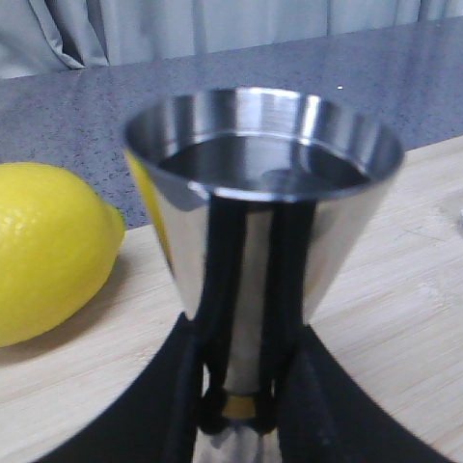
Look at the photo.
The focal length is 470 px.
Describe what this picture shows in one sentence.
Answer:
A shiny metal jigger is in front of the camera between dark gripper fingers, with a yellow lemon on a pale wooden board and a dark speckled surface behind.
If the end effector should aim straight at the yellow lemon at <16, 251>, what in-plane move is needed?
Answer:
You'd go 7.3 cm to the left and 0.5 cm up.
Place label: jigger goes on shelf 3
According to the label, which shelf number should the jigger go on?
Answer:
Shelf 3
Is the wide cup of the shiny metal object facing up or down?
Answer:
The wide cup is facing up.
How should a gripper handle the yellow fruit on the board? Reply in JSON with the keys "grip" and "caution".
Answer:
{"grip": "close gently around the middle from both sides", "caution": "it is rounded and may roll, so avoid nudging it first"}
